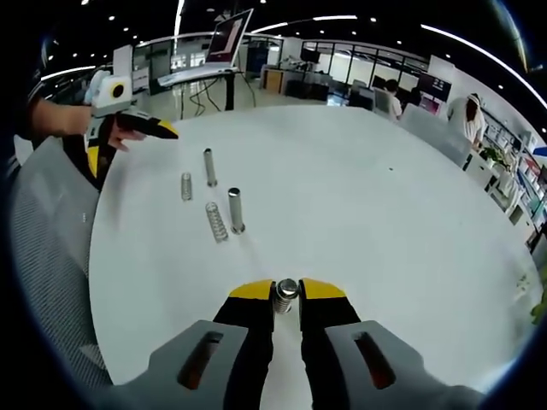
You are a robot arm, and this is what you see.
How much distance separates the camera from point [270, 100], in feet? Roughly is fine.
12 feet
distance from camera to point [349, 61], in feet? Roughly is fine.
13 feet
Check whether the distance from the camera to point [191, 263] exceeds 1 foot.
No
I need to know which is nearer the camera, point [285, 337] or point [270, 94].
Point [285, 337]
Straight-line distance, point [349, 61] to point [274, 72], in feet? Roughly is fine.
7 feet
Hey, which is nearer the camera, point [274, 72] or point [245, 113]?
Point [245, 113]
